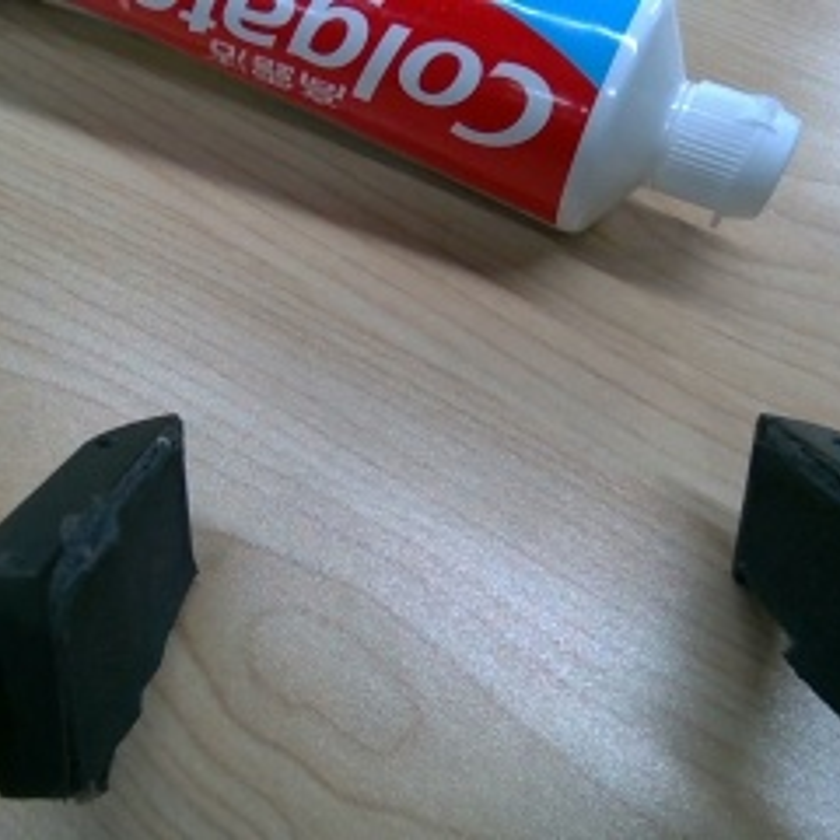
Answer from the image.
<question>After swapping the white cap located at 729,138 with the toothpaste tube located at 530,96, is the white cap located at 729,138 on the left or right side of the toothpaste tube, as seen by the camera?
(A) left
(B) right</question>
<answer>A</answer>
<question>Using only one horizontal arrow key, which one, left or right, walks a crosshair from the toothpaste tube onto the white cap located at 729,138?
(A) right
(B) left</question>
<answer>A</answer>
